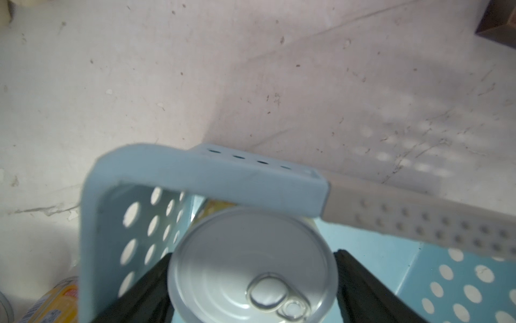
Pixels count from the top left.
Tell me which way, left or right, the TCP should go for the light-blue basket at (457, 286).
Right
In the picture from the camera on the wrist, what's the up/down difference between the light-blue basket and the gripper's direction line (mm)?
Down 40 mm
